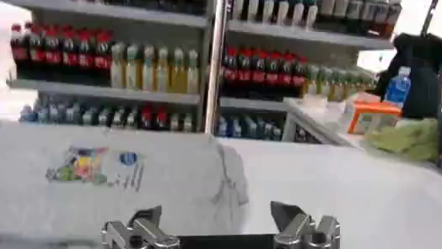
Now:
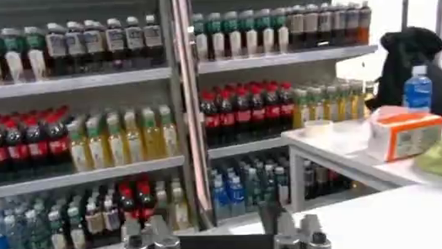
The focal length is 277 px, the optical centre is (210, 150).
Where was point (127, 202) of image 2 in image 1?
[146, 123]
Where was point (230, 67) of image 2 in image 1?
[257, 30]
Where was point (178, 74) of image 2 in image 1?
[211, 26]
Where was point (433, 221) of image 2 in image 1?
[342, 162]
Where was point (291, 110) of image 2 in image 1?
[301, 82]
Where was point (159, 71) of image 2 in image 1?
[196, 19]
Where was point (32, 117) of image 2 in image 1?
[84, 33]
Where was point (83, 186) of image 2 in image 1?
[112, 102]
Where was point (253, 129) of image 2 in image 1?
[264, 90]
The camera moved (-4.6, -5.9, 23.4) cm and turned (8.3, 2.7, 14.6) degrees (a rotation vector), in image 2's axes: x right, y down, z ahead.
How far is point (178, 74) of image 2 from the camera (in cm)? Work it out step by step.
Match in image 1: (211, 26)
Lens distortion: small
Without the rotation = (211, 26) rotated by (-8.3, -2.7, -14.6) degrees = (173, 76)
Shift in x = 173 - 178 = -5 px, too small to triangulate
Estimated depth: about 100.1 cm
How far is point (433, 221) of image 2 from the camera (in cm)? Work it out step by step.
Match in image 1: (342, 162)
Lens distortion: small
Without the rotation = (342, 162) rotated by (-8.3, -2.7, -14.6) degrees = (331, 170)
Shift in x = 331 - 433 = -102 px
Pixels from centre = 331 - 210 = 121 px
Depth = (focal length * move right - pixels from centre * move ahead) / shift = (277 * (-4.6) - 121 * 23.4) / (-102) = (-1274.2 - 2831.4) / (-102) = -4105.6 / (-102) = 40.3 cm
